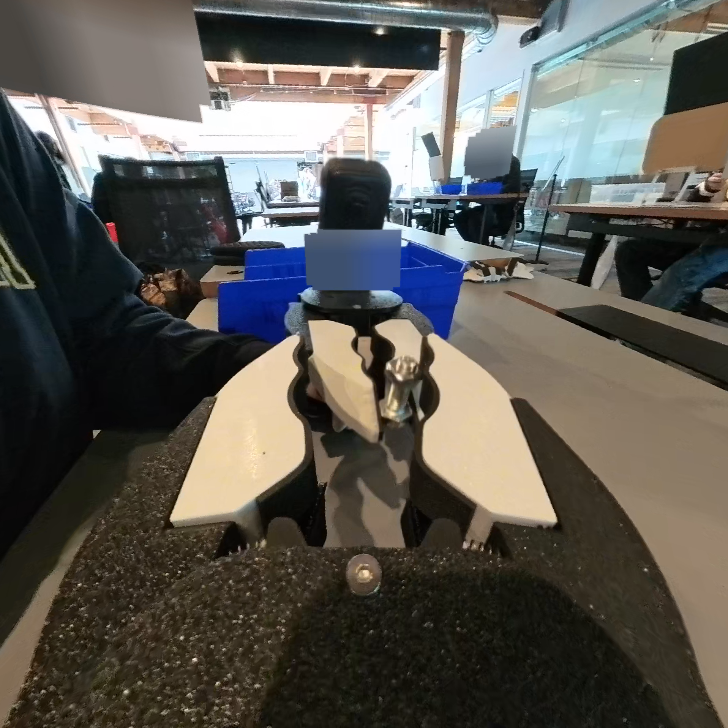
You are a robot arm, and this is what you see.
Tell me the distance between the camera and the spot at pixel x=288, y=586. Measure in centimetres. About 4.7 centimeters.
Is the spot at pixel x=451, y=34 nearer than 300 centimeters to the camera or not? no
Checking: how far is the spot at pixel x=563, y=67 from my camera right now (centimetres)? It's about 414.6 centimeters away.
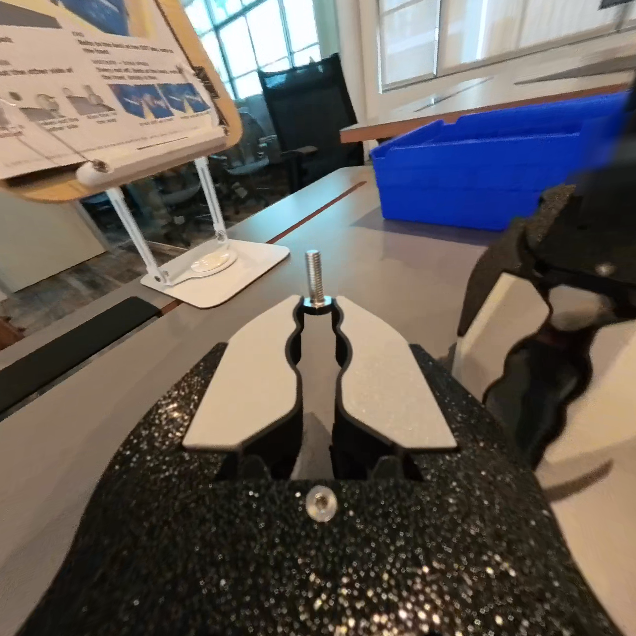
Tell me the distance between the camera and the spot at pixel x=602, y=307. Measure in centimetres. About 13.4 centimeters.
Is the spot at pixel x=133, y=2 nearer than 71 centimeters to the camera or not? yes
Checking: how far is the silver threaded steel bolt at x=313, y=275 from my camera right now (centimetres)? It's about 12.5 centimeters away.
